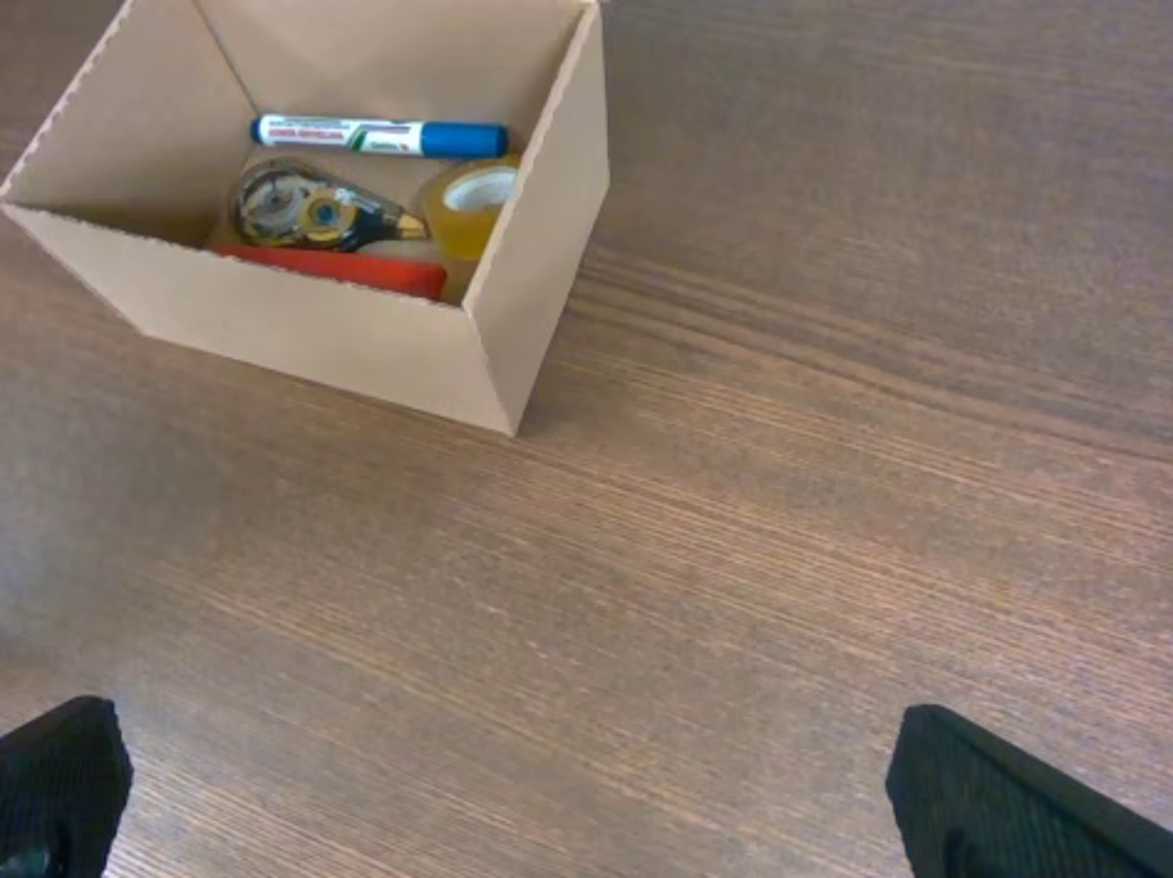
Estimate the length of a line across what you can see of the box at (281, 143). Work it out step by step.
Physical size: about 21.1 cm
Opposite edges: (70, 86), (589, 228)
Apparent size = sqrt((589 - 70)^2 + (228 - 86)^2) = 538 px
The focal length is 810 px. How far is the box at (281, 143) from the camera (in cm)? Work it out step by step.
Distance from the camera = focal length * physical size / apparent size = 810 * 21.1 / 538 = 31.8 cm
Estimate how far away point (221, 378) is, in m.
0.371
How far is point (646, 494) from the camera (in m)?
0.322
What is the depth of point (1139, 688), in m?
0.271
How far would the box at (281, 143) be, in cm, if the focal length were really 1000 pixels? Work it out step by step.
Distance from the camera = focal length * physical size / apparent size = 1000 * 21.1 / 538 = 39.2 cm
